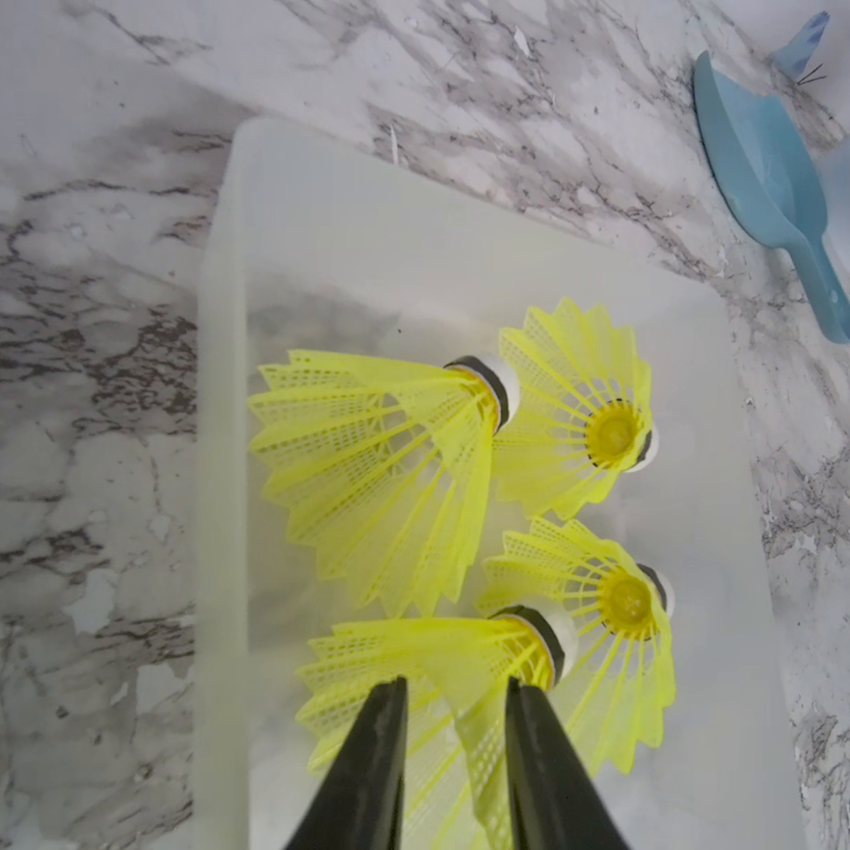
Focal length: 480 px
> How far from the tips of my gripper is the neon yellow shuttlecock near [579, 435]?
I'd put it at 8.1 cm.
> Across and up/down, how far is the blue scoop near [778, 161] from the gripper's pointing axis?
You'd move 25.4 cm right and 9.7 cm up.
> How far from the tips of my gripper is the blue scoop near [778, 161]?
I'd put it at 44.9 cm.
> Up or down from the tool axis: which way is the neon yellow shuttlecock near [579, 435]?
Go up.
